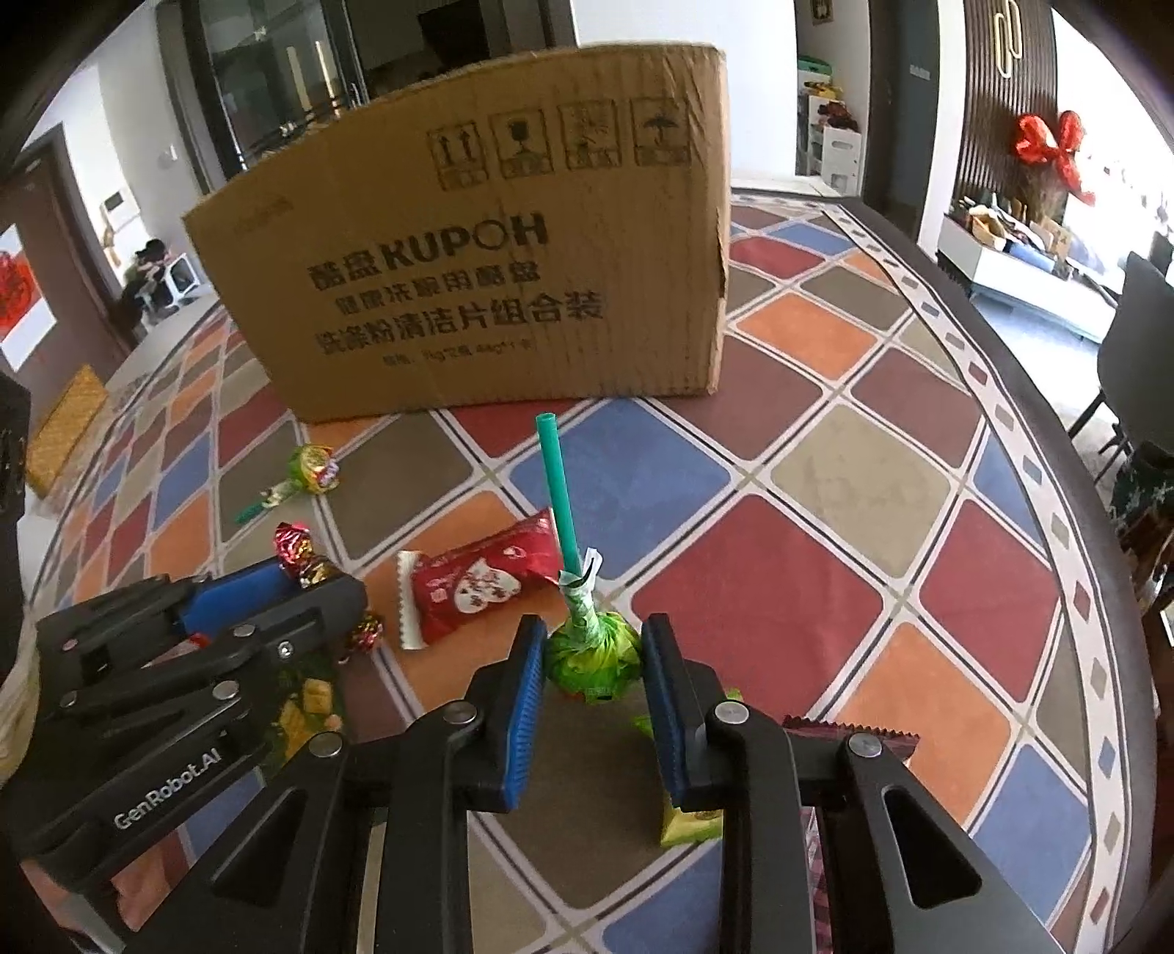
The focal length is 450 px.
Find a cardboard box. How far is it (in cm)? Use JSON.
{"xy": [519, 227], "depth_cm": 13.1}
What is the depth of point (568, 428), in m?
0.20
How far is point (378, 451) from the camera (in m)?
0.20
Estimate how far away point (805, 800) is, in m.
0.06
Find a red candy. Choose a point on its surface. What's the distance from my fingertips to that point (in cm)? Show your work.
Where the fingertips would meet: at (597, 630), depth ≈ 12.9 cm
Red candy: at (458, 584), depth ≈ 13.5 cm
Forward = object depth - fingertip depth = 13.5 - 12.9 = 0.6 cm
Right of the fingertips ≈ -4.3 cm
Down from the fingertips ≈ -1.2 cm
Total distance = √(forward² + right² + down²) = √(0.6² + (-4.3)² + (-1.2)²) = 4.5 cm
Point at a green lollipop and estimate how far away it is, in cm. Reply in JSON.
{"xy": [593, 654], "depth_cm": 10.5}
